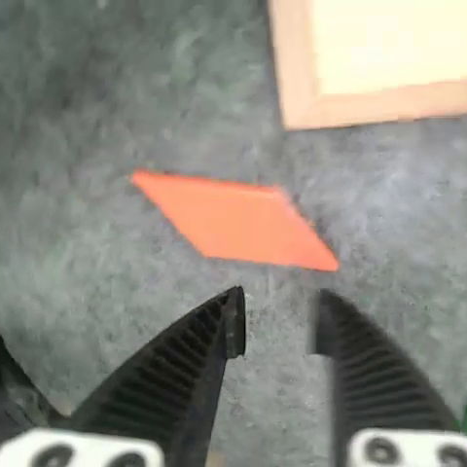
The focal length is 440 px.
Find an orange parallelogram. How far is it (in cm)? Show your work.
Position in the image: (235, 220)
Edges: (230, 259), (239, 183)
Size in pixels = √((239 − 230)² + (259 − 183)²) = 77 px
Real size ≈ 2.8 cm
Depth = focal length × real size ÷ size in pixels = 440 × 2.8 ÷ 77 = 16.0 cm
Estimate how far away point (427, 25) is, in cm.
13.5
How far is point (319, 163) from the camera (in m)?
0.150
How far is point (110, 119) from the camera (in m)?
0.144
